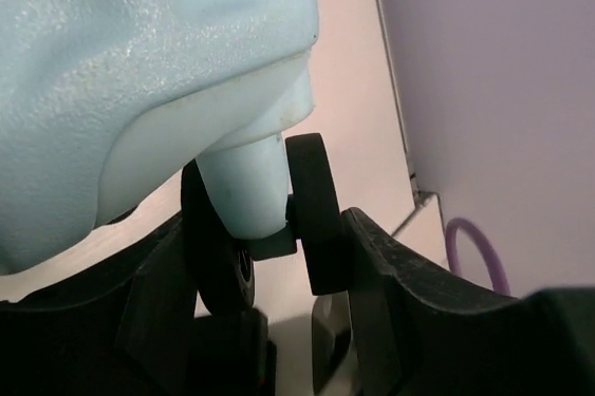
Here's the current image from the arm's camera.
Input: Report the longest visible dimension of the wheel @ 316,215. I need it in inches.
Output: 2.0
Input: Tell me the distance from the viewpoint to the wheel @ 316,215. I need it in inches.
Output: 4.9
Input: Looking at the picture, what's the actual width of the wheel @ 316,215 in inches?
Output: 0.6
